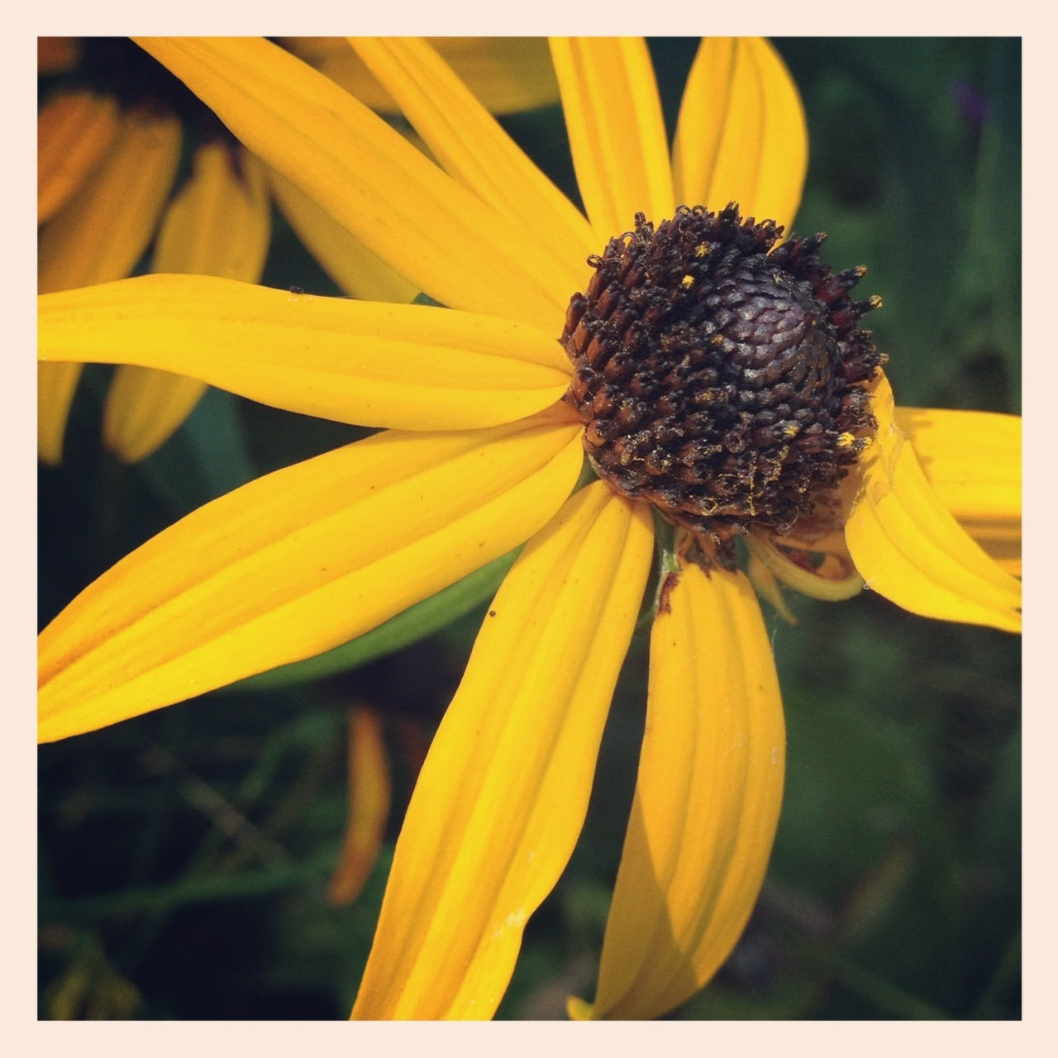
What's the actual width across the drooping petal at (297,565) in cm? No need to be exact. roughly 1 cm
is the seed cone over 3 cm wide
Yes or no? no
